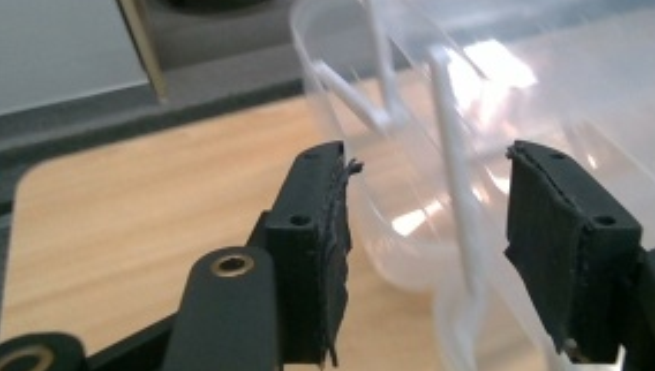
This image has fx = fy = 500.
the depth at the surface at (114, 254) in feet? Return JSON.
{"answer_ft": 1.2}
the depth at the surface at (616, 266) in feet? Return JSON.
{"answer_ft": 0.2}
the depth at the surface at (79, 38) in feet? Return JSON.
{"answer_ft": 4.2}
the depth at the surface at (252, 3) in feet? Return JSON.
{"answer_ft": 6.0}
